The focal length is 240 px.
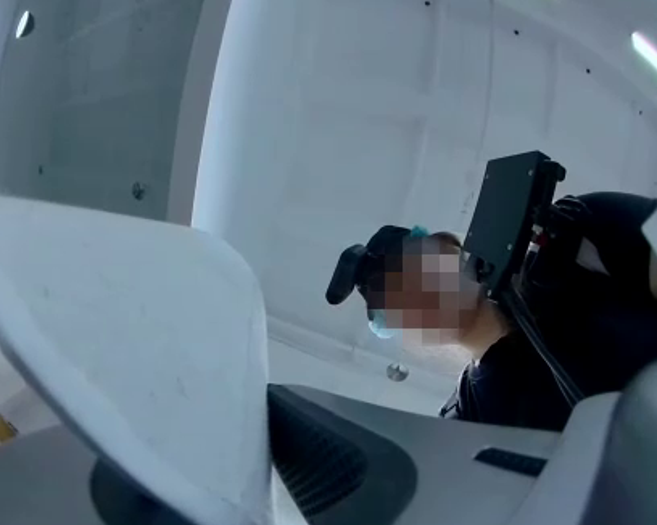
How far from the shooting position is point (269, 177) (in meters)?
2.137

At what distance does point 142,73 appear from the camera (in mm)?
1614

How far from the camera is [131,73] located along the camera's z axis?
1609mm

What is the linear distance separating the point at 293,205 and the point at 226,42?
145.7cm

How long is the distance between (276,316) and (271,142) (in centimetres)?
177.0

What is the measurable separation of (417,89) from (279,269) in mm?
2105

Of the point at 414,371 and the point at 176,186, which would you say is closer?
the point at 176,186

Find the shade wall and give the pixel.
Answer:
(115, 355)

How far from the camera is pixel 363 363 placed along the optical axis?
2.591 metres

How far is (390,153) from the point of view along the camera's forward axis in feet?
6.808

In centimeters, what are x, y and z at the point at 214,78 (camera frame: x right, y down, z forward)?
(-51.8, -96.3, 97.5)

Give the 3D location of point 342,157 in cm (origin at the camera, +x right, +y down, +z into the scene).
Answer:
(14.9, -93.4, 212.0)

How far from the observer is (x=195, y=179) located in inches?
43.54

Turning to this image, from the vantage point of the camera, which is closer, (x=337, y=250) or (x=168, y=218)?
(x=168, y=218)

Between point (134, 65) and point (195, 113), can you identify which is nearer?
point (195, 113)

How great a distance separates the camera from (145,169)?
6.163 ft

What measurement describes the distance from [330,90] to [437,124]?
0.959 m

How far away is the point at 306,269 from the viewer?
2415 mm
